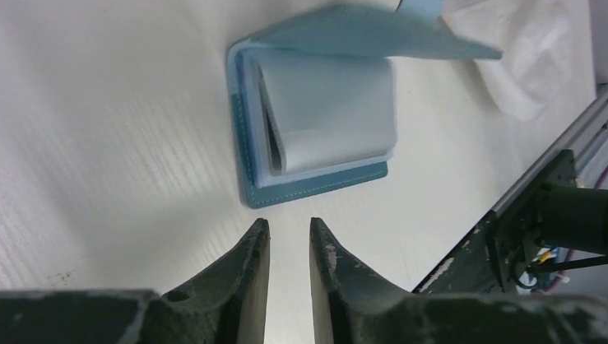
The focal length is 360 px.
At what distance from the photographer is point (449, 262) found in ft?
0.970

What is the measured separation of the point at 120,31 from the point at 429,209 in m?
0.235

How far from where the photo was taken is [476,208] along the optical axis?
32.0 cm

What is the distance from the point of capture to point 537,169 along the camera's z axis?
38.8 centimetres

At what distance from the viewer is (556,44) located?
0.951 feet

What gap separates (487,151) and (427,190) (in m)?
0.093

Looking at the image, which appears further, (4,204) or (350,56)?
(350,56)

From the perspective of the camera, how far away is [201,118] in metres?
0.167

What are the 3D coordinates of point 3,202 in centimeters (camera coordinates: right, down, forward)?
(-10.9, 1.1, 12.4)

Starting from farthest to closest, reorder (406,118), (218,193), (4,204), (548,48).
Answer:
(548,48)
(406,118)
(218,193)
(4,204)

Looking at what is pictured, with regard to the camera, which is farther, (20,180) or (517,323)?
(20,180)

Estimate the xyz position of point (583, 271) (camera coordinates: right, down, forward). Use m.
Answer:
(0.377, 0.135, 0.483)

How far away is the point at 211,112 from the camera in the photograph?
0.556 feet

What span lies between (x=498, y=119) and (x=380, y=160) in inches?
6.73

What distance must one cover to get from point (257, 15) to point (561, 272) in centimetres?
44.9

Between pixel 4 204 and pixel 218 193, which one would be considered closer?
pixel 4 204

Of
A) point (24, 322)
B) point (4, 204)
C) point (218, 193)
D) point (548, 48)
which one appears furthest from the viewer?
point (548, 48)

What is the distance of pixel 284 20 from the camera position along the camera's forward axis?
0.191m

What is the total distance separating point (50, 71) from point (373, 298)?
0.140 metres

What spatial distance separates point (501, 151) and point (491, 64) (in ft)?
0.378

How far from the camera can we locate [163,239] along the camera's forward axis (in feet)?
0.519

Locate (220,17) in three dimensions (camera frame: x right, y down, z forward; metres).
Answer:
(-0.040, -0.074, 0.170)

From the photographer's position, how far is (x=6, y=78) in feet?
0.404
